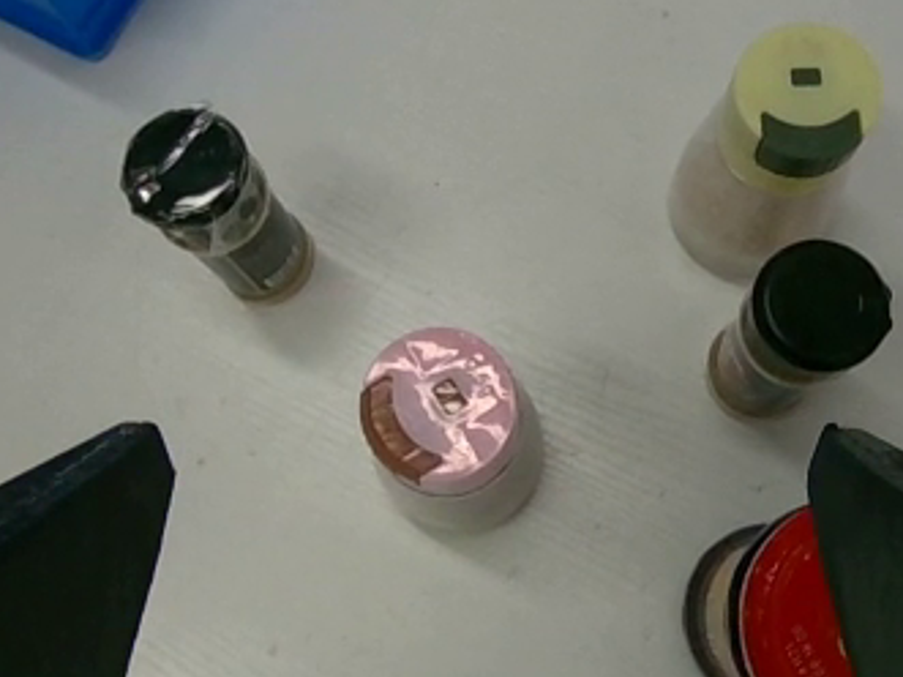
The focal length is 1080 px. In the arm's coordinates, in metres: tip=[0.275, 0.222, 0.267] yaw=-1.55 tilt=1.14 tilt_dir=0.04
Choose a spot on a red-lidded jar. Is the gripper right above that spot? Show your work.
Red-lidded jar: at (759, 615)
Where the gripper would land: (524, 550)
Offset right in the picture ≈ 0.062 m
Offset up in the picture ≈ -0.023 m
Picture right, in the arm's axes = (cos(yaw), sin(yaw)) = (cos(-1.55), sin(-1.55)) = (0.021, -1.000)
Picture up, in the arm's axes = (-sin(yaw), cos(yaw)) = (1.000, 0.021)
Move = offset right × picture right + offset up × picture up = 0.062 × (0.021, -1.000) + (-0.023) × (1.000, 0.021) = (-0.022, -0.062) m
New position = tip + move = (0.275, 0.222) + (-0.022, -0.062) = (0.253, 0.160) m
Distance to move = √((-0.022)² + (-0.062)²) = 0.066 m
Lined up (within 0.02 m)? 0.066 ≥ 0.02, so no
